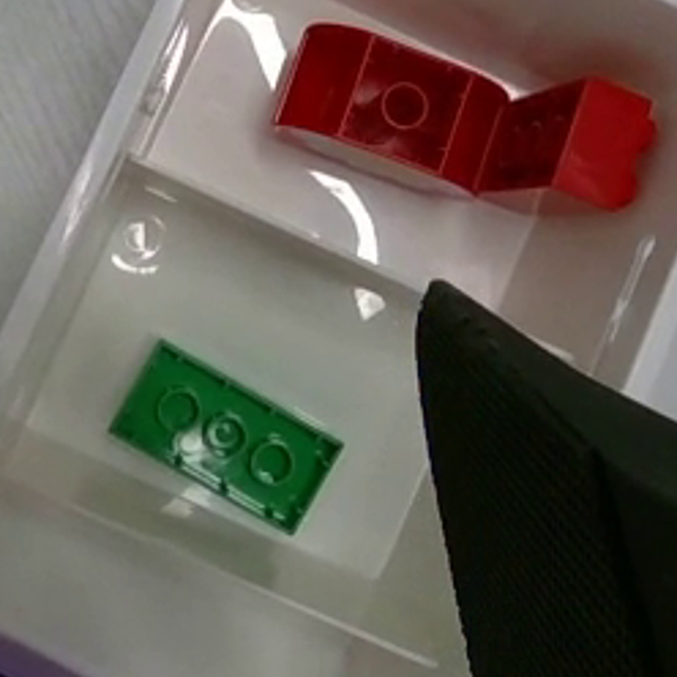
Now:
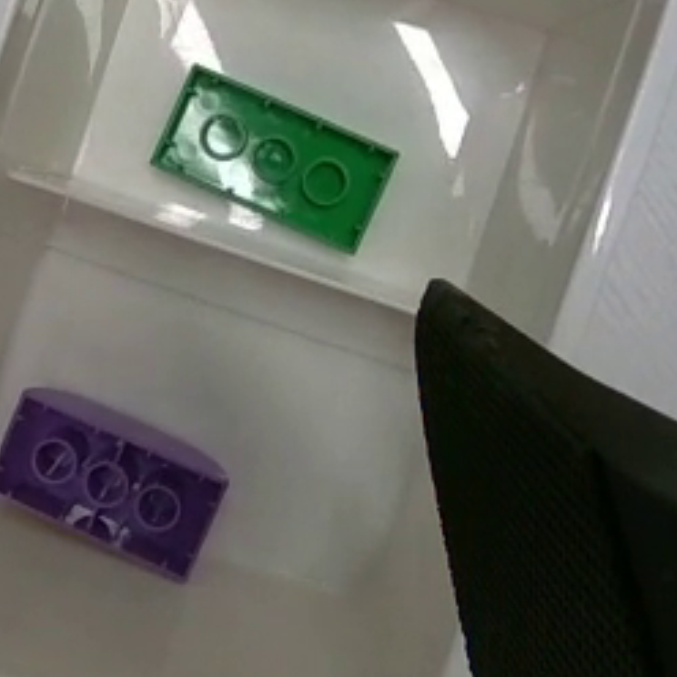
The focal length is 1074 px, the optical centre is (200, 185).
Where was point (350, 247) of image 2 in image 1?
[289, 526]
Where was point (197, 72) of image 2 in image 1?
[162, 347]
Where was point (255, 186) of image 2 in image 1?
[203, 458]
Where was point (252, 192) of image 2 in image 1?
[200, 463]
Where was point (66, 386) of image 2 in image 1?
[4, 635]
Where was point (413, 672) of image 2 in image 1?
out of view
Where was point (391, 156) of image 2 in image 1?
[337, 447]
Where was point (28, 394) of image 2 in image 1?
out of view
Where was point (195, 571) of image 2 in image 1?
out of view
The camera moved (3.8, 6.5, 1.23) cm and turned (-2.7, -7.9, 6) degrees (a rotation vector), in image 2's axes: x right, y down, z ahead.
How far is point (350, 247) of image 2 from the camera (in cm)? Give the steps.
Match in image 1: (289, 526)
Lens distortion: small
Corrected for the turn = (289, 526) rotated by (2.7, 7.9, -6) degrees = (472, 459)
Parallax in y = 459 - 247 = 212 px
Pixels from centre = 459 - 185 = 274 px
Depth = (focal length * move down - pixels from centre * move ahead) / parallax = (1074 * 6.5 - 274 * 1.23) / 212 = (6981 - 337.02) / 212 = 6643.98 / 212 = 31.3 cm
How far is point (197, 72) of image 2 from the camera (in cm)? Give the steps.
Match in image 1: (162, 347)
Lens distortion: small
Corrected for the turn = (162, 347) rotated by (2.7, 7.9, -6) degrees = (325, 292)
Parallax in y = 292 - 72 = 220 px
Pixels from centre = 292 - 185 = 107 px
Depth = (focal length * move down - pixels from centre * move ahead) / parallax = (1074 * 6.5 - 107 * 1.23) / 220 = (6981 - 131.61) / 220 = 6849.39 / 220 = 31.1 cm
